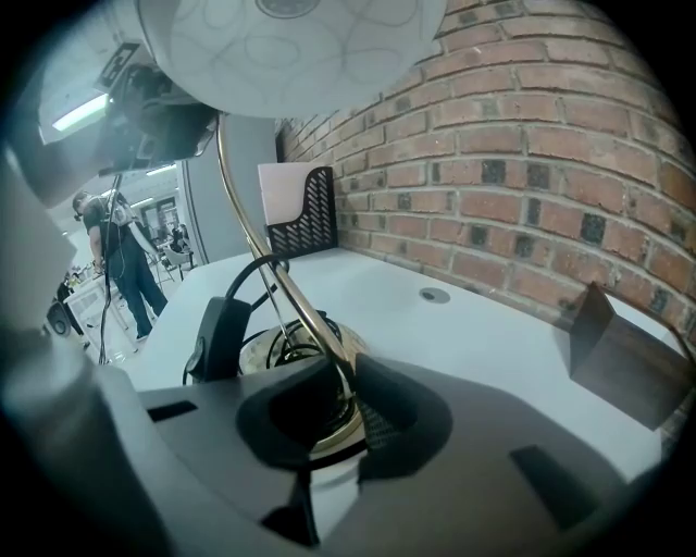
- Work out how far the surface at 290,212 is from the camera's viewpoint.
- The camera is 51.9 centimetres from the surface at 290,212.
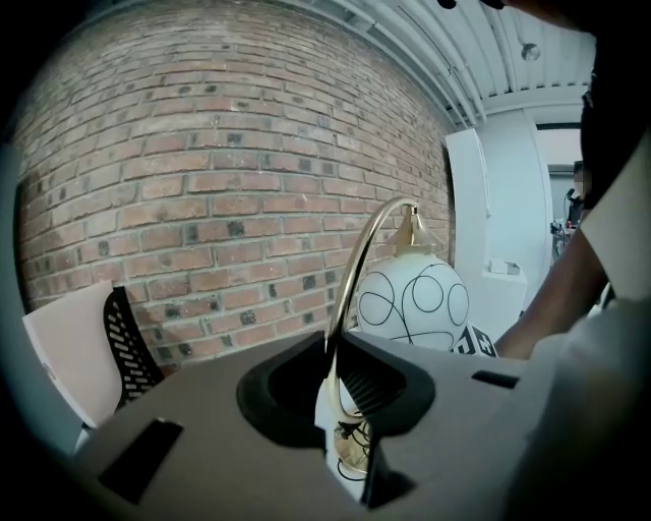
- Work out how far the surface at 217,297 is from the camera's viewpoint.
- The camera is 32.9 centimetres from the surface at 217,297.
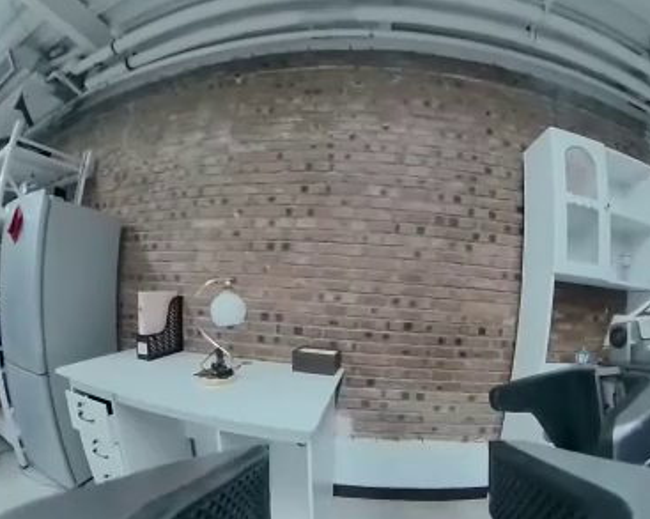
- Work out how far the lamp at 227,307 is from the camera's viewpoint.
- The camera is 97.1 centimetres from the lamp at 227,307.
